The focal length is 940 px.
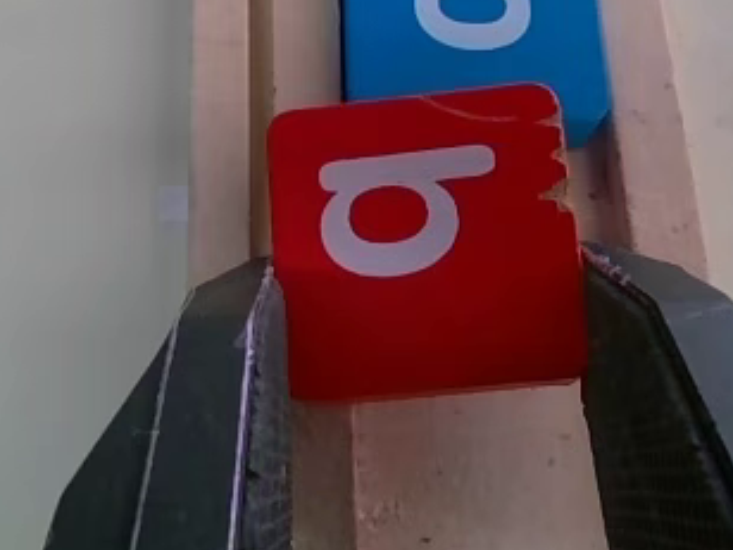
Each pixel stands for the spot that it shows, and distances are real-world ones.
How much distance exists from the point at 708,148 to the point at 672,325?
0.055 m

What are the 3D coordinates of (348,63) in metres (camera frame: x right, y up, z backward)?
(-0.002, 0.025, -0.111)

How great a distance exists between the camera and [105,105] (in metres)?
0.117

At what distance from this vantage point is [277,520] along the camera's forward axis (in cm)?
7.7

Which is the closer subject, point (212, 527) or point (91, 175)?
point (212, 527)

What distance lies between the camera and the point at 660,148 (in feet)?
0.377

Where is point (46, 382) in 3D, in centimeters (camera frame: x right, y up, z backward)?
(-3.7, -1.2, -10.8)

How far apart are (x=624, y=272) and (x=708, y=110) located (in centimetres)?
4.6

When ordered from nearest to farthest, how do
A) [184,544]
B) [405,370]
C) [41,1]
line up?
1. [184,544]
2. [405,370]
3. [41,1]

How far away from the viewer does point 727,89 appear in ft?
0.407

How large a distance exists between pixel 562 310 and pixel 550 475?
0.024 m

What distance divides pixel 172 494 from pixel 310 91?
63 mm

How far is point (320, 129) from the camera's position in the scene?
9.7 cm

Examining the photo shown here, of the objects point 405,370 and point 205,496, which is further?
point 405,370

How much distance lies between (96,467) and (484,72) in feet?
0.221

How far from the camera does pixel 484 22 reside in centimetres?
11.2

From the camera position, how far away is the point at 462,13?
11.3 centimetres

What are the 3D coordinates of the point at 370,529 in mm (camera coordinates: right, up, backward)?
(0, -27, -103)

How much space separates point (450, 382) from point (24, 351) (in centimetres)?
5.1

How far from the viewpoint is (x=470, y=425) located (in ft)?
0.351

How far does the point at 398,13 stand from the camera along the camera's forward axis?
0.368 ft

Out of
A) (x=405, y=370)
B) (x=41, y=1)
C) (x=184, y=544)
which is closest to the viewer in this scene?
(x=184, y=544)

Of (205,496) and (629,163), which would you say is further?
(629,163)
